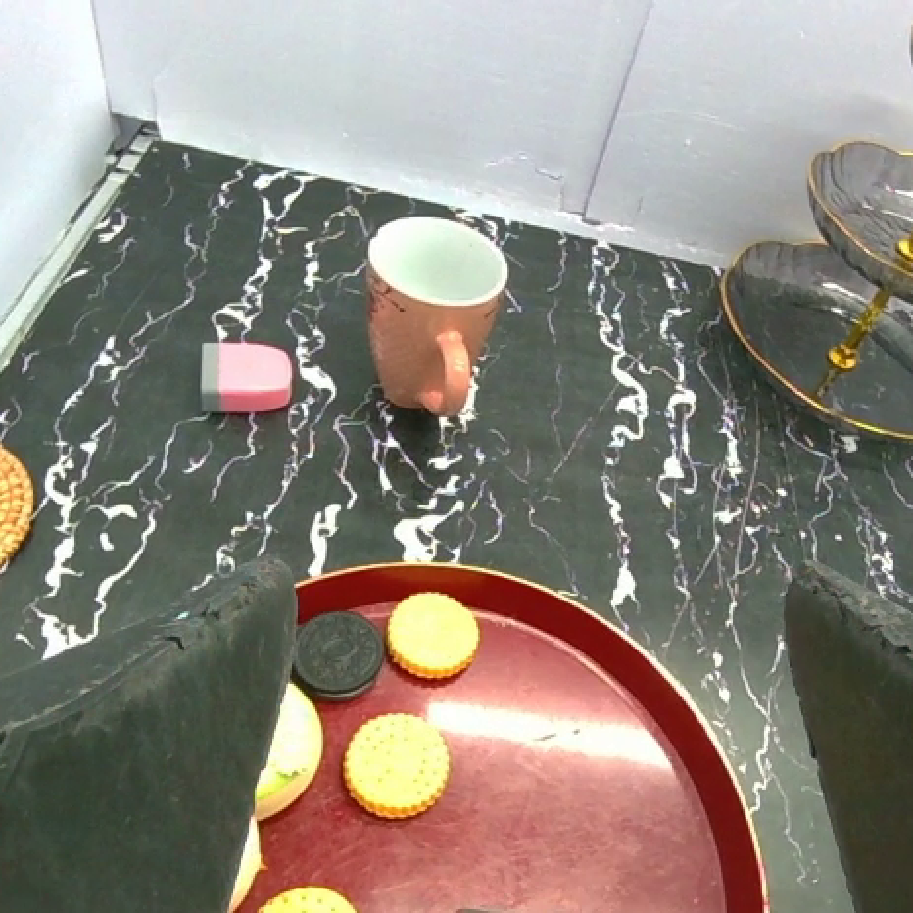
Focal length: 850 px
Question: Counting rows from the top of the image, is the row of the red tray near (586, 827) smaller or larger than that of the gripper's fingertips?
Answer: larger

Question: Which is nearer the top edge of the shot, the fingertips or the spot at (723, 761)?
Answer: the fingertips

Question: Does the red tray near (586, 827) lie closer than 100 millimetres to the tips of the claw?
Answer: no

